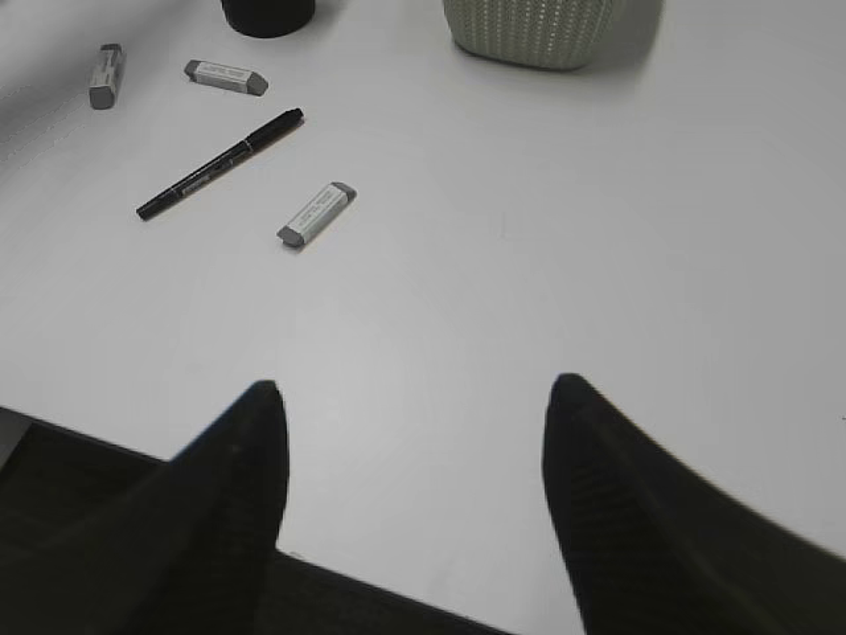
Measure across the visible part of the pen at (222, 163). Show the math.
Physical size: about 13.7 cm
Edges: (139, 216), (301, 113)
Size in pixels = sqrt((301 - 139)^2 + (216 - 113)^2) = 192 px
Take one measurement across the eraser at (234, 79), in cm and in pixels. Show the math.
Physical size: about 6.6 cm
Edges: (185, 69), (268, 86)
Size in pixels = sqrt((268 - 185)^2 + (86 - 69)^2) = 85 px
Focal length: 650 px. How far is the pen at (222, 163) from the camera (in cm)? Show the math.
Depth = focal length * physical size / size in pixels = 650 * 13.7 / 192 = 46.4 cm
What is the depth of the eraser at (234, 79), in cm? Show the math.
Depth = focal length * physical size / size in pixels = 650 * 6.6 / 85 = 50.5 cm
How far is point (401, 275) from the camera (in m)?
0.414
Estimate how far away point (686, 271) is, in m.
0.412
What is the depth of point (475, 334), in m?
0.391
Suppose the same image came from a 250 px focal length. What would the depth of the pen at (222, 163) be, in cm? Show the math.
Depth = focal length * physical size / size in pixels = 250 * 13.7 / 192 = 17.8 cm
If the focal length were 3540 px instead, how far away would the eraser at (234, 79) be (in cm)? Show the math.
Depth = focal length * physical size / size in pixels = 3540 * 6.6 / 85 = 274.9 cm
